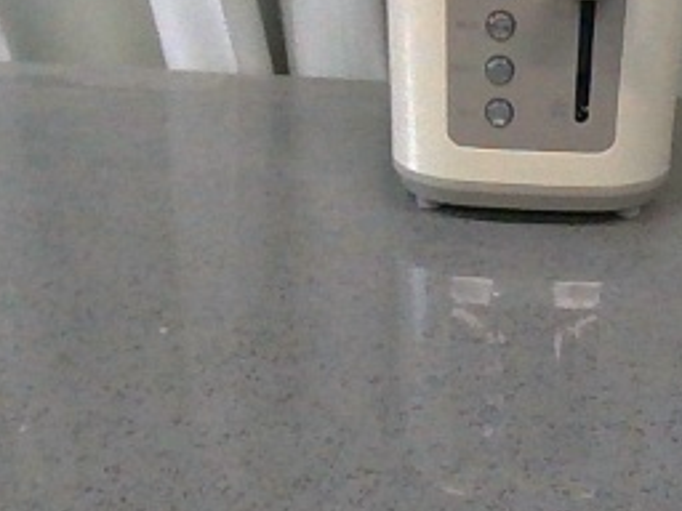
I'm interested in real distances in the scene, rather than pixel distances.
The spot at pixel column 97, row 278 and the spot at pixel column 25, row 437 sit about 13.8 centimetres from each other.
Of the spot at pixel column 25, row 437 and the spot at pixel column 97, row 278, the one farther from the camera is the spot at pixel column 97, row 278.
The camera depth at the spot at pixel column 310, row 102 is 79.5 centimetres.
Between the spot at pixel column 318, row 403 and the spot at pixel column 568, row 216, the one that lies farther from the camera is the spot at pixel column 568, row 216.
